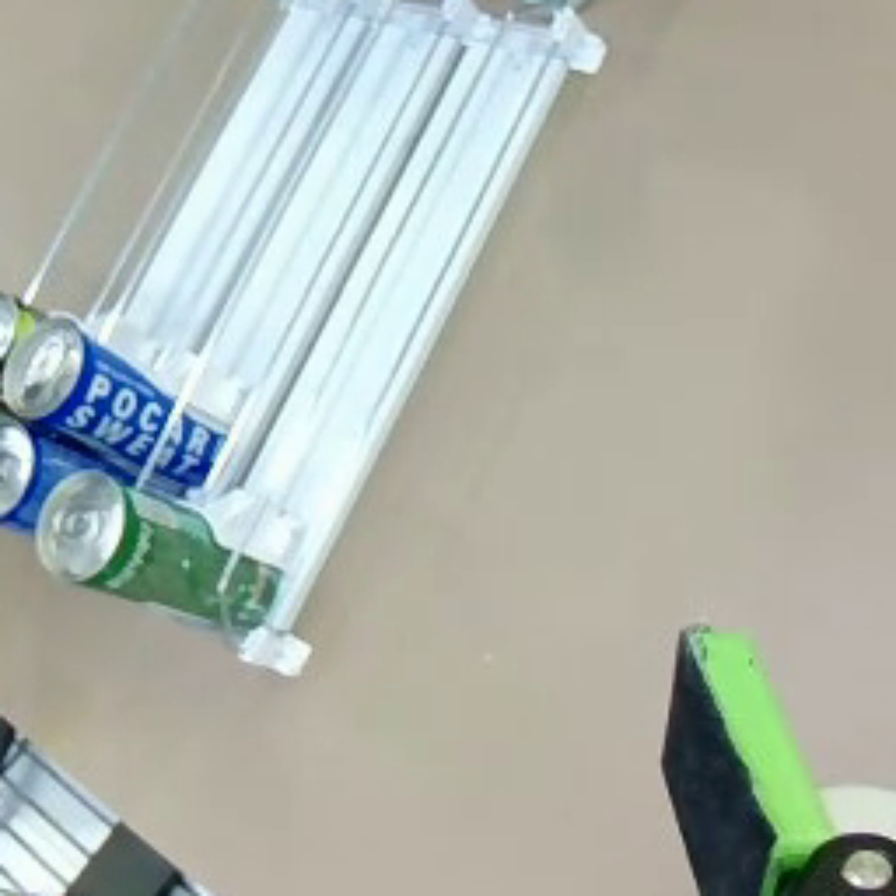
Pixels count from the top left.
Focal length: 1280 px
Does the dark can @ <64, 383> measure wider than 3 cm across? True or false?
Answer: True
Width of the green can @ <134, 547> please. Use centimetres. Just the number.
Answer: 5
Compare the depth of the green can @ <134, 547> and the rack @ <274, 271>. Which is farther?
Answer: rack
